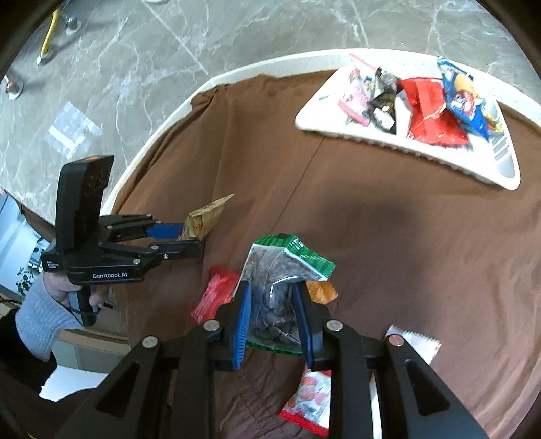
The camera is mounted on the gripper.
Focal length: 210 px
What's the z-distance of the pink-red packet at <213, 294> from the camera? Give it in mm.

187 mm.

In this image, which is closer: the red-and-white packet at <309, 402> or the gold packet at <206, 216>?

The red-and-white packet.

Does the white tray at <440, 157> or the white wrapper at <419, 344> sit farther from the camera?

The white tray.

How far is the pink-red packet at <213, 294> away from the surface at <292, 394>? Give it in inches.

4.6 in.

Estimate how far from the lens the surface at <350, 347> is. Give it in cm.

6.1 cm.

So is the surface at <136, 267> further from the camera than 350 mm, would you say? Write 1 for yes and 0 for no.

0

